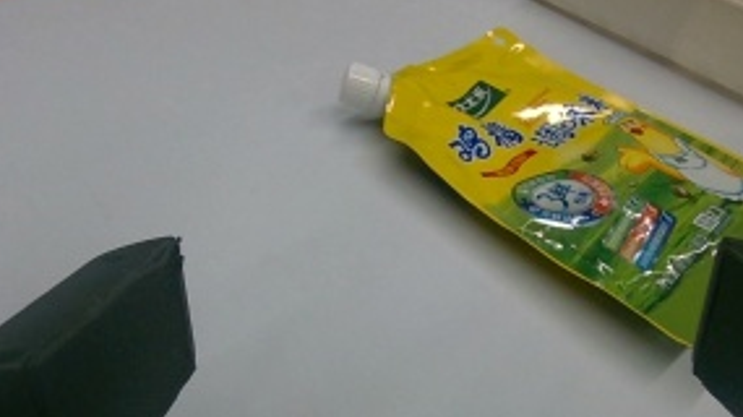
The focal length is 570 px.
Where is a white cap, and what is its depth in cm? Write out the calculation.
Position in the image: (366, 84)
Endpoints: (341, 83), (386, 98)
Apparent size = √((386 − 341)² + (98 − 83)²) = 47 px
Actual size ≈ 2.2 cm
Distance from the camera = focal length × actual size / apparent size = 570 × 2.2 / 47 = 26.7 cm
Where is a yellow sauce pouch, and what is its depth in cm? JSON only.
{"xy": [608, 186], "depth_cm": 23.9}
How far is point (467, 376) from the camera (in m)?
0.188
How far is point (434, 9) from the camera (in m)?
0.386
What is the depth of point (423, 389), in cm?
18.2
